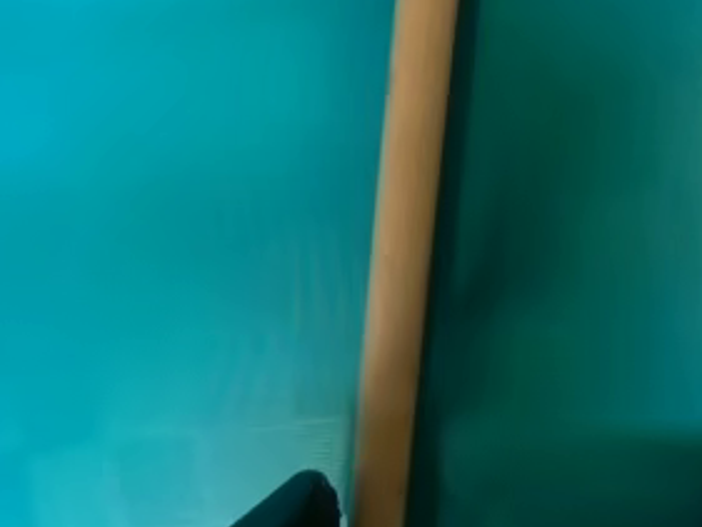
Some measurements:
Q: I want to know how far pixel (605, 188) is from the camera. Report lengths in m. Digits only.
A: 0.092
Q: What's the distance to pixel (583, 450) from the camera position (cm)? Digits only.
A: 9.7
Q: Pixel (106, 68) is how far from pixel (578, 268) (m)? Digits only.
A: 0.065
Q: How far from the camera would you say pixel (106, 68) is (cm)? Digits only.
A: 11.0
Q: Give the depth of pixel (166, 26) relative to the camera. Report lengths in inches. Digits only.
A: 4.2
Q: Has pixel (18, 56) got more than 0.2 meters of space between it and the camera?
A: No
